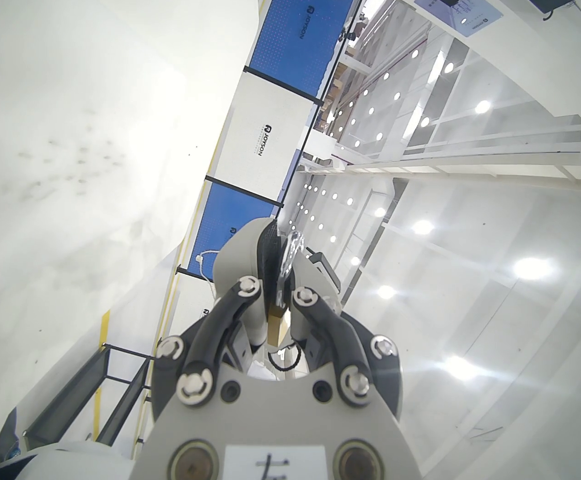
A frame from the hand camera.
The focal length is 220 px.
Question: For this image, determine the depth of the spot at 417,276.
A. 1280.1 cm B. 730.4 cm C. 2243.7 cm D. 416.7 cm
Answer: D. 416.7 cm

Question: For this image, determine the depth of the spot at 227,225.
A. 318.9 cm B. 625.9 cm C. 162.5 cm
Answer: A. 318.9 cm

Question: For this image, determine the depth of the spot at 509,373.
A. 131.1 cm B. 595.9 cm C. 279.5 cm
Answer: C. 279.5 cm

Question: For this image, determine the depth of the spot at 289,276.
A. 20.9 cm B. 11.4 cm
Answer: B. 11.4 cm

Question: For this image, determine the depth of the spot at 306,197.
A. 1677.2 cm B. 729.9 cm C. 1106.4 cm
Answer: B. 729.9 cm

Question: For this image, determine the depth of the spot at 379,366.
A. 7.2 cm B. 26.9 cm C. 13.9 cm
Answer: A. 7.2 cm

